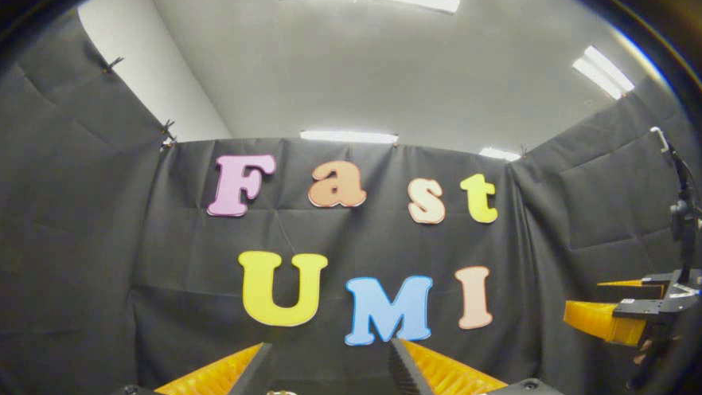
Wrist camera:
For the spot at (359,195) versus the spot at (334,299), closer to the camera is the spot at (334,299).
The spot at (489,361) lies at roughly 0.80 m from the camera.
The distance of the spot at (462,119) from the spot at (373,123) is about 1.14 m.
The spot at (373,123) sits 3.14 m from the camera.
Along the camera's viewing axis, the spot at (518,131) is 2.77 m out.
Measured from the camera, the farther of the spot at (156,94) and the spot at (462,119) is the spot at (462,119).
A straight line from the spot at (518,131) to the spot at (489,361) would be 3.16 m long.
